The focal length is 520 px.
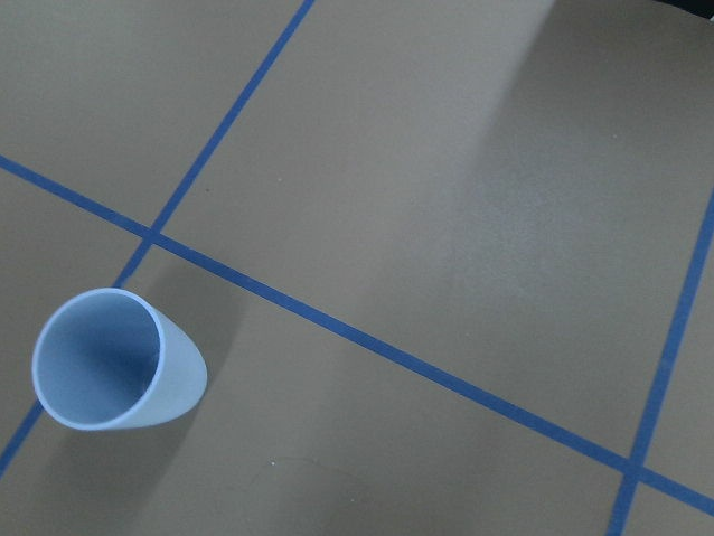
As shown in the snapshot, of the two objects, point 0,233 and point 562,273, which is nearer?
point 562,273

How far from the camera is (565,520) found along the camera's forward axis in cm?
34.4

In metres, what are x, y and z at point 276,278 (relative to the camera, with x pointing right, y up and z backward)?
(-0.064, -0.008, -0.415)

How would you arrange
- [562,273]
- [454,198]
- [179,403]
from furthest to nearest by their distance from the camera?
[454,198]
[562,273]
[179,403]

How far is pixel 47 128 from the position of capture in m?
0.477

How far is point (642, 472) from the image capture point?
1.149 ft

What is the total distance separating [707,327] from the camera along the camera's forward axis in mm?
378

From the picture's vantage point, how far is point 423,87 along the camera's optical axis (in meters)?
0.463

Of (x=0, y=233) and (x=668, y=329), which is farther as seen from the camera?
(x=0, y=233)

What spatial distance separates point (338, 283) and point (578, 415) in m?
0.199

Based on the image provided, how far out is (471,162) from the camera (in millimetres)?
436

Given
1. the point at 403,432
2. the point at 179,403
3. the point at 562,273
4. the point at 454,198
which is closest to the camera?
the point at 179,403

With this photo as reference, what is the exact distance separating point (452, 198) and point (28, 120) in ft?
1.309

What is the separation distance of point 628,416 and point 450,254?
17.1cm

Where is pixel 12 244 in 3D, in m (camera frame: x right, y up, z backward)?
(-0.295, 0.020, -0.441)

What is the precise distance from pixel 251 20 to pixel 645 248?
0.410 m

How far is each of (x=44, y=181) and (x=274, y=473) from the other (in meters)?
0.327

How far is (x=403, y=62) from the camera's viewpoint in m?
0.474

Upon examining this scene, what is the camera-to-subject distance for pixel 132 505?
36.8 centimetres

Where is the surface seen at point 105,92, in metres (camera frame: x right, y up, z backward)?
(-0.237, 0.166, -0.486)

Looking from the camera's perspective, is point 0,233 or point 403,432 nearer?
point 403,432

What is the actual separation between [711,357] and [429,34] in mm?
358

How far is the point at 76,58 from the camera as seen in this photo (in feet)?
1.645
